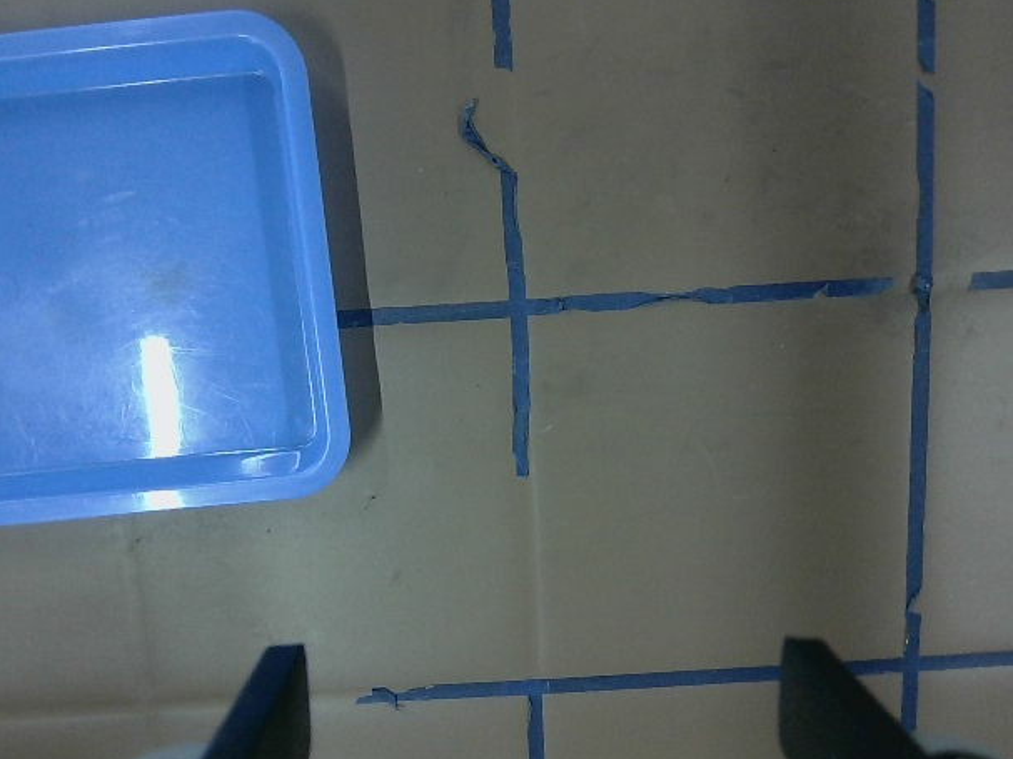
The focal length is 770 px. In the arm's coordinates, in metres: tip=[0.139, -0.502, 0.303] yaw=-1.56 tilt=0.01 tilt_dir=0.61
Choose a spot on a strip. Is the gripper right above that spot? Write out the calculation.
Strip: at (503, 20)
Going straight down, the gripper lands at: (507, 432)
Offset right in the picture ≈ 0.001 m
Offset up in the picture ≈ 0.234 m
Picture right, in the arm's axes = (cos(yaw), sin(yaw)) = (cos(-1.56), sin(-1.56)) = (0.011, -1.000)
Picture up, in the arm's axes = (-sin(yaw), cos(yaw)) = (1.000, 0.011)
Move = offset right * picture right + offset up * picture up = 0.001 * (0.011, -1.000) + 0.234 * (1.000, 0.011) = (0.234, 0.002) m
Target = tip + move = (0.139, -0.502) + (0.234, 0.002) = (0.373, -0.500) m
Distance to move = sqrt(0.234^2 + 0.002^2) = 0.234 m
Lined up (within 0.02 m)? 0.234 >= 0.02, so no
